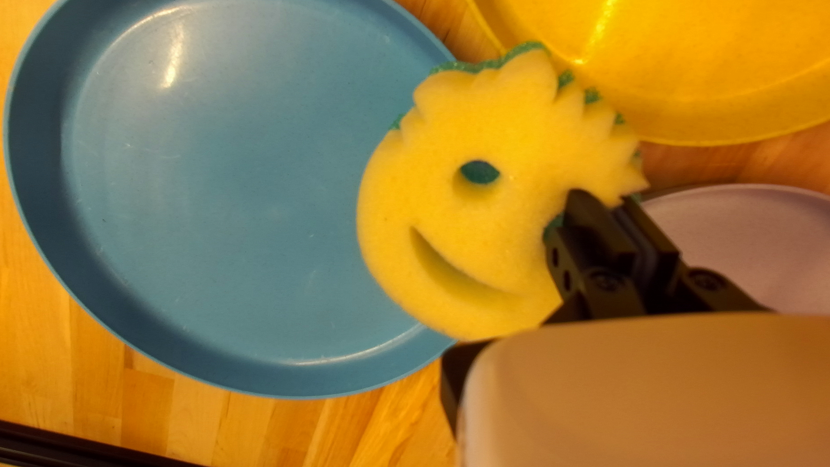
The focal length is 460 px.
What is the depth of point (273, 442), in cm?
35.7
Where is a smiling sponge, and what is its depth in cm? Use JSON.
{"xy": [505, 138], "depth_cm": 13.8}
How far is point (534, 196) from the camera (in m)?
0.146
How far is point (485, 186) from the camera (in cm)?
15.5
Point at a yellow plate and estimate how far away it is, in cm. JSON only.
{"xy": [707, 67], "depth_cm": 21.1}
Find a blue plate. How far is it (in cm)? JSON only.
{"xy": [203, 110], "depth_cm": 22.8}
